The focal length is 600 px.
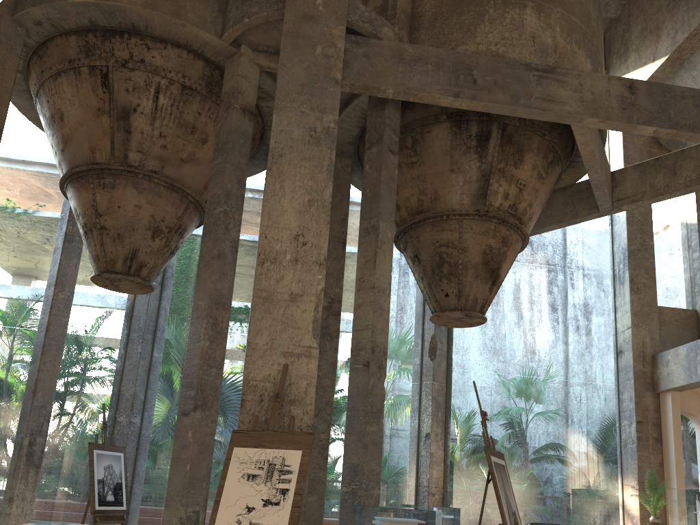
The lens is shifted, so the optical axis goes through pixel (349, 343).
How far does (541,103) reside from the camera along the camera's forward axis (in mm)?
7201

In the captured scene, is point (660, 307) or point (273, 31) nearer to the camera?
point (273, 31)

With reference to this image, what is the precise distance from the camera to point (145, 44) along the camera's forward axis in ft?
24.0

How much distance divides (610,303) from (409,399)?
22.9m

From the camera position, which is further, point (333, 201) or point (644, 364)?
point (644, 364)

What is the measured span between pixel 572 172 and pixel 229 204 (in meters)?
5.73

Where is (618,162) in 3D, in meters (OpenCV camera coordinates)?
(5.60, -3.78, 12.53)

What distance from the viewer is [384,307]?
7.05 m

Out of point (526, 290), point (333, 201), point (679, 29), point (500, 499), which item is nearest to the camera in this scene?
point (500, 499)

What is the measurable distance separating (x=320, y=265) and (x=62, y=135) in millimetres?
4594

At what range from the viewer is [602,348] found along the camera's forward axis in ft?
173

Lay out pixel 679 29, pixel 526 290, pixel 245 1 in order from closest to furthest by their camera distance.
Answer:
pixel 245 1 → pixel 679 29 → pixel 526 290

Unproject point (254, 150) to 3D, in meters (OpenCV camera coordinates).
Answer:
(-1.47, -2.98, 9.23)

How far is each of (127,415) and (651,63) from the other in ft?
38.7

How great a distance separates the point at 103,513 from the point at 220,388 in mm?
2759

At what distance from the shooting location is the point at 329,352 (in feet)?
29.1

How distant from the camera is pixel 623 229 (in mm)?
12095

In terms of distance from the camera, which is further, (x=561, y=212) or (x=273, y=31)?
(x=561, y=212)

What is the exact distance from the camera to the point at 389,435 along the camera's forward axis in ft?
151

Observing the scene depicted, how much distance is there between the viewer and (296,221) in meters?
5.50

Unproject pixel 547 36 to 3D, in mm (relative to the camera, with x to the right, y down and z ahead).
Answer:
(2494, -3885, 7598)

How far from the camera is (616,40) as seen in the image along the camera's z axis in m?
13.1

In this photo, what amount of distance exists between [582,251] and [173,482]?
177 ft
